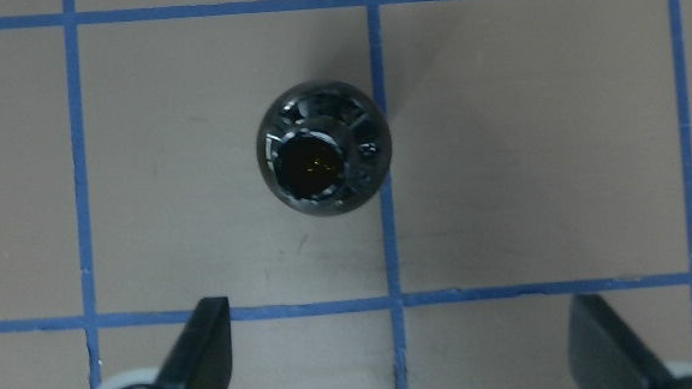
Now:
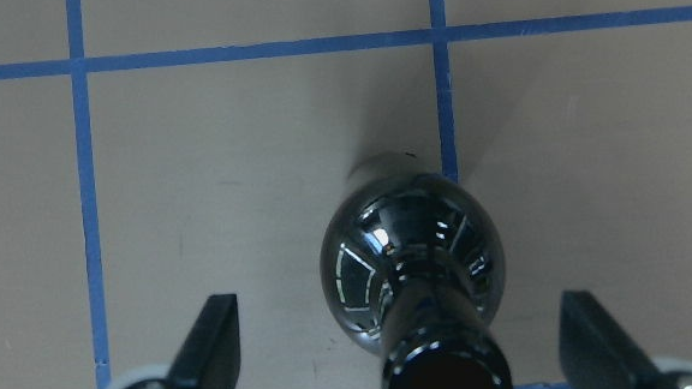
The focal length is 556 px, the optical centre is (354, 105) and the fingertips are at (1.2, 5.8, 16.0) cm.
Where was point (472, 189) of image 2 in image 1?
[397, 126]
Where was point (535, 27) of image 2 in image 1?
out of view
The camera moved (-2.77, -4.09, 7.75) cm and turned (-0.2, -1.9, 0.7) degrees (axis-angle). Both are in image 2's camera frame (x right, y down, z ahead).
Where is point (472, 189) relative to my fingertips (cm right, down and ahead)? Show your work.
Match in image 1: (397, 126)
Lens distortion: small
Corrected for the turn = (397, 126) rotated by (0.2, 1.9, -0.7) degrees = (416, 123)
Disparity in y = 123 - 189 = -66 px
Pixels from centre = 123 - 105 = 18 px
Depth = (focal length * move down - pixels from centre * move ahead) / disparity = (556 * (-4.09) - 18 * 7.75) / (-66) = (-2274.04 - 139.5) / (-66) = -2413.54 / (-66) = 36.6 cm
Right of the camera = (x - centre x) * depth / focal length = (472 - 354) * 36.6 / 556 = 7.8 cm
Down from the camera = (y - centre y) * depth / focal length = (189 - 105) * 36.6 / 556 = 5.5 cm
From the fingertips = (right, down, depth) - fingertips = (7.8, 5.5, 36.6) - (1.2, 5.8, 16.0) = (6.6, -0.3, 20.6) cm
Between the fingers? no
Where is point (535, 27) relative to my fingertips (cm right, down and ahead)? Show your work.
Match in image 1: out of view, so can't triangulate
Depth by eye: about 36.3 cm
Right of the camera = (x - centre x) * depth / focal length = (535 - 354) * 36.3 / 556 = 11.8 cm
Down from the camera = (y - centre y) * depth / focal length = (27 - 105) * 36.3 / 556 = -5.1 cm
From the fingertips = (right, down, depth) - fingertips = (11.8, -5.1, 36.3) - (1.2, 5.8, 16.0) = (10.6, -10.9, 20.3) cm
Between the fingers? no
